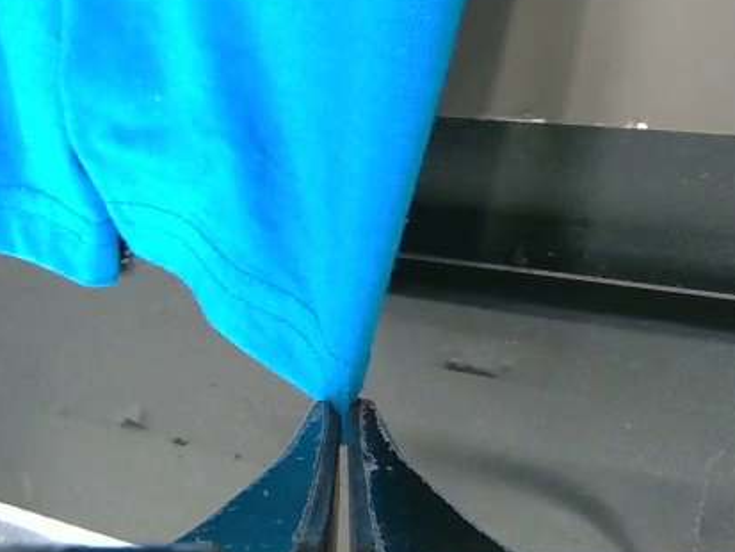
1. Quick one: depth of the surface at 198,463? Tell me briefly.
Approximately 8.5 inches.
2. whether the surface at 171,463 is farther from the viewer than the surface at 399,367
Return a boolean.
true
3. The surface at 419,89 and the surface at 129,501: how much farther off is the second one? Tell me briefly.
About 4.2 inches.
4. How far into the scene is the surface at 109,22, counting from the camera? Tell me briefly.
Close to 6.3 inches.
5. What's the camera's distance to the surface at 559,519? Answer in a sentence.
That's 6.8 inches.
